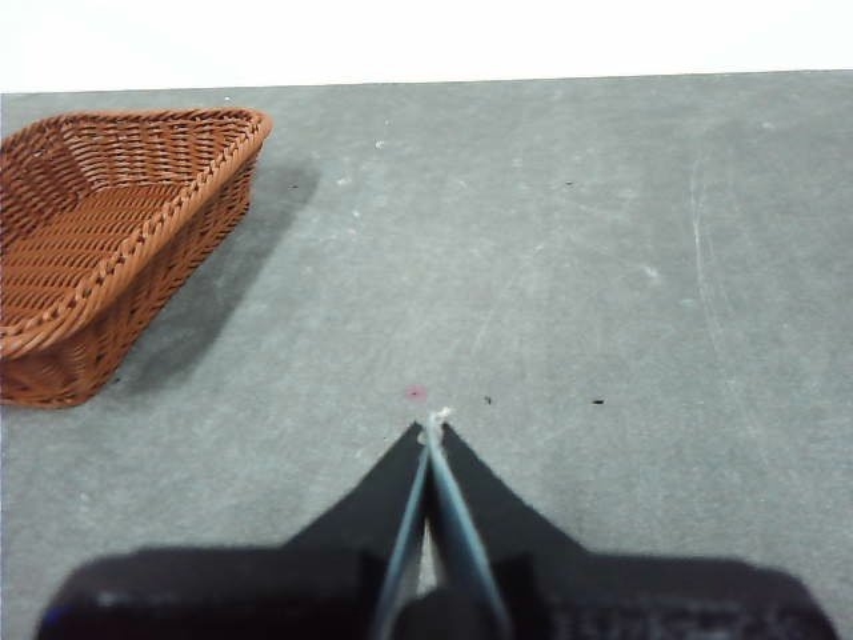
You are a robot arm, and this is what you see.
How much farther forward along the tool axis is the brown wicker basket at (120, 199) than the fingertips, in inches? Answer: 14.2 inches
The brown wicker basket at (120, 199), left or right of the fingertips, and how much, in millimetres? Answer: left 248 millimetres
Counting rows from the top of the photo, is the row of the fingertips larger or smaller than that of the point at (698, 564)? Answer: smaller
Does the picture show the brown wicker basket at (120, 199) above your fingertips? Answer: yes
